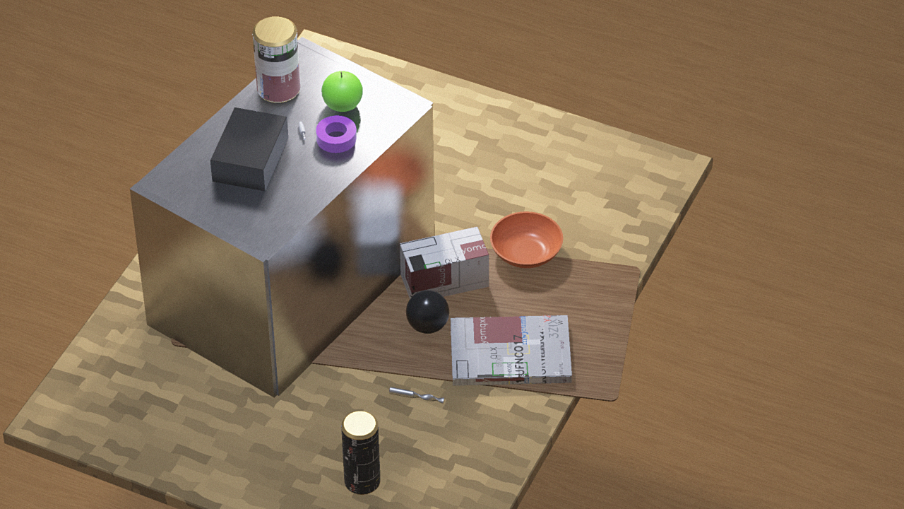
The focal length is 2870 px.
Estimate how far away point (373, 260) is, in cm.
438.4
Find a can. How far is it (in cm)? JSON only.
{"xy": [361, 452], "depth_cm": 411.2}
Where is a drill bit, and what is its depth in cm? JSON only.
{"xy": [414, 394], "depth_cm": 430.8}
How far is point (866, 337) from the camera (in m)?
5.447
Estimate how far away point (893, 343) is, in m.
5.436
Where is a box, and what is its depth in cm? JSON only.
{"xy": [445, 263], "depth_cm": 440.0}
